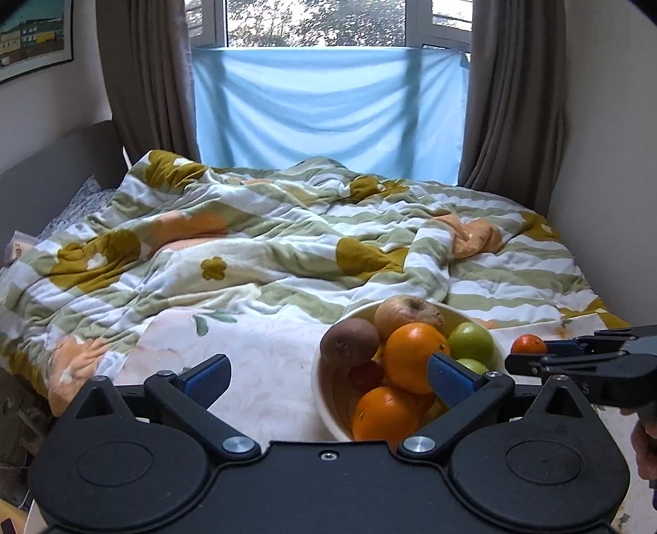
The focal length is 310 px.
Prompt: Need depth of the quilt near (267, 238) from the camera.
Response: 80.9 centimeters.

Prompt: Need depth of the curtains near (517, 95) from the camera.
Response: 89.7 centimeters.

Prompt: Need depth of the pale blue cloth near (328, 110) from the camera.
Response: 125.6 centimeters.

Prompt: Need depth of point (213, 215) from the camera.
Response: 82.0 centimeters.

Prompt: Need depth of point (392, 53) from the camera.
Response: 104.4 centimeters.

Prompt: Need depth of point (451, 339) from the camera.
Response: 27.8 centimeters.

